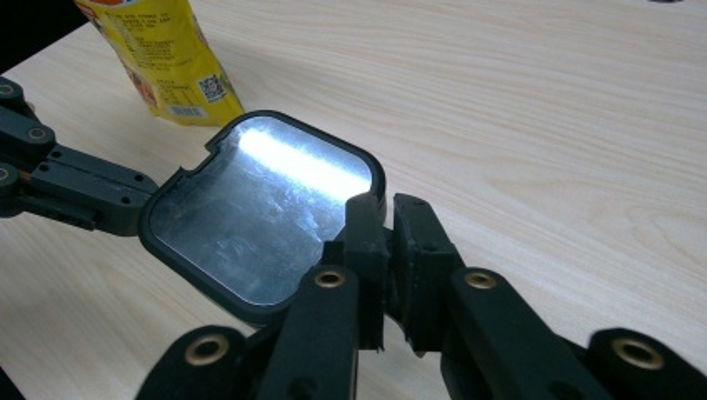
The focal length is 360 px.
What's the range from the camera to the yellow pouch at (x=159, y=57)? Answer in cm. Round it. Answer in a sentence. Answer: The distance between the camera and the yellow pouch at (x=159, y=57) comes out to 24cm.
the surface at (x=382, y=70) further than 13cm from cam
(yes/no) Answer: yes
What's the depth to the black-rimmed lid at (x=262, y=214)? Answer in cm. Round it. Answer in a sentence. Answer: The depth of the black-rimmed lid at (x=262, y=214) is 11cm.
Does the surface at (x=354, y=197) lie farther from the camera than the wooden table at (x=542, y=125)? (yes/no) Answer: no
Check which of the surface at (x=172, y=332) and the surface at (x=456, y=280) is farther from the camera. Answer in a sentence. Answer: Between the surface at (x=172, y=332) and the surface at (x=456, y=280), the greater distance from the camera belongs to the surface at (x=172, y=332).
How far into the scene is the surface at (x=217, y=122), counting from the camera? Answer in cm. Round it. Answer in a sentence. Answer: In camera coordinates, the surface at (x=217, y=122) has a depth of 29cm.
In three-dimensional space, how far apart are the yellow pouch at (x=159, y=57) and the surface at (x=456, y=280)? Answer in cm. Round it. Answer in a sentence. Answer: distance from the yellow pouch at (x=159, y=57) to the surface at (x=456, y=280) is roughly 25cm
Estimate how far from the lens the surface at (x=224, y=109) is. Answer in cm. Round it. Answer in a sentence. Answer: From where the picture was taken, the surface at (x=224, y=109) is about 28cm away.
